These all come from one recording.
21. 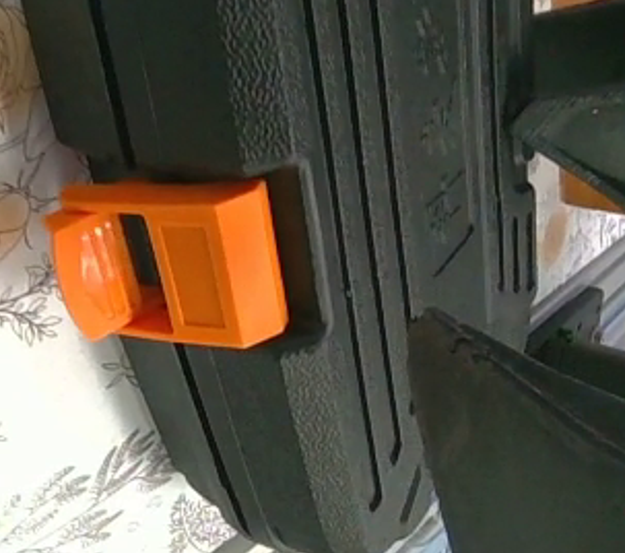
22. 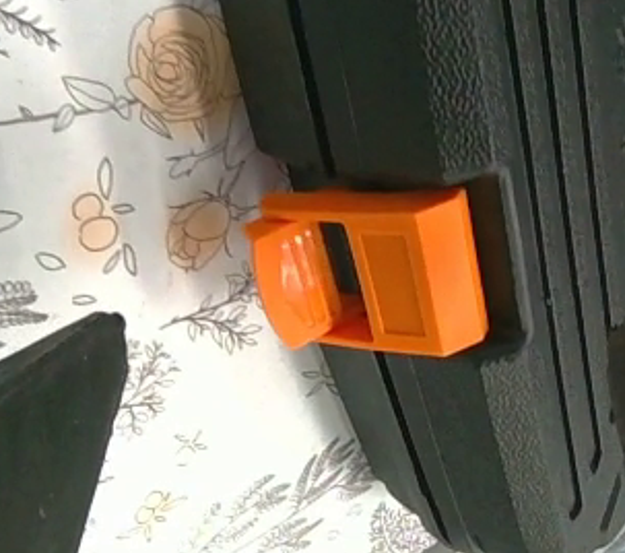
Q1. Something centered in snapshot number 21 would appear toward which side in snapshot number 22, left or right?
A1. right

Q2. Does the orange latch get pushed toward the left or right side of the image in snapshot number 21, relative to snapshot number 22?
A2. left

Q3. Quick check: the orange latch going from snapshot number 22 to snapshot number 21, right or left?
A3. left

